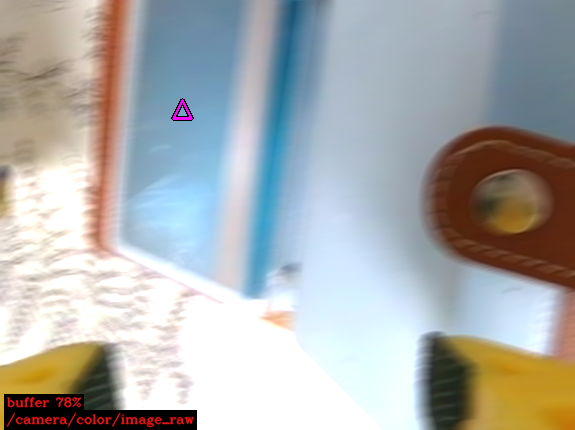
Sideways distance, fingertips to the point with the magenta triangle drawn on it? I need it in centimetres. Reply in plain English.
Roughly 2.3 cm left for the point with the magenta triangle drawn on it.
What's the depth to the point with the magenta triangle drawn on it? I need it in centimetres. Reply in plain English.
It's roughly 17.1 cm from the lens.
